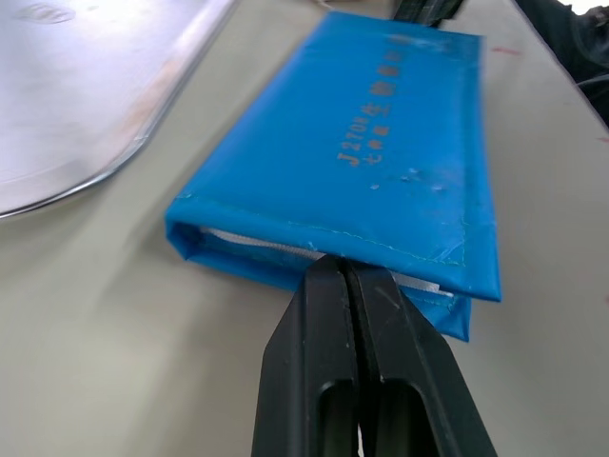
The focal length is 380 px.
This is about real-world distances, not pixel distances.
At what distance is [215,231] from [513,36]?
27.3 centimetres

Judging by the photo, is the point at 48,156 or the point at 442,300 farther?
the point at 48,156

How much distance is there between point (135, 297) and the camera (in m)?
0.104

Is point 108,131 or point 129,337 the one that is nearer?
point 129,337

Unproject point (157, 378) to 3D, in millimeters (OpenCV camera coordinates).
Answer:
(-36, 37, 92)

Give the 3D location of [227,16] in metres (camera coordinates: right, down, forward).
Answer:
(-0.045, -0.124, 0.220)

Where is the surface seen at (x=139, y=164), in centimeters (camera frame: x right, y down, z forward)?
(-5.9, -2.2, 13.3)

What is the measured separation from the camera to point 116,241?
114mm

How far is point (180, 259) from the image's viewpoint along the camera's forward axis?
0.113 meters

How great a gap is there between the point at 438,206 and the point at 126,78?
5.91 inches

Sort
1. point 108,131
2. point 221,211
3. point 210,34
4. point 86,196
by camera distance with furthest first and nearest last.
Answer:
point 210,34, point 108,131, point 86,196, point 221,211

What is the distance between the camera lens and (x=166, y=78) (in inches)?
6.73

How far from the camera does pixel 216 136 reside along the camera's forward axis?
150 mm

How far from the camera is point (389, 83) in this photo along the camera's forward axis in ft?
0.495

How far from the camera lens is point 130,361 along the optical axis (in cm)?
9.3

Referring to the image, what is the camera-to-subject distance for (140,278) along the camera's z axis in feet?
0.353

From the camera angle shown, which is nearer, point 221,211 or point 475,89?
point 221,211

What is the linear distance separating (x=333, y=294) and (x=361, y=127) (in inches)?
2.85

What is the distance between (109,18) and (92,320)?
18.3 centimetres

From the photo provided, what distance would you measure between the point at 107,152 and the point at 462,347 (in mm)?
136

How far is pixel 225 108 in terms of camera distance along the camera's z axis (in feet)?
0.533

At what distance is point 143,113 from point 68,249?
0.226ft

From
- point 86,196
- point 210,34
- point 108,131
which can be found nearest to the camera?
point 86,196
